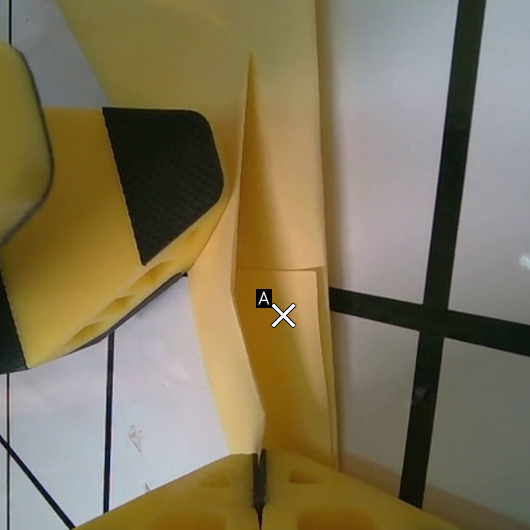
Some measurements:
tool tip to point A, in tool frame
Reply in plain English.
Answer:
Approximately 0.4 cm to the right, 2.7 cm up and 1.3 cm forward.
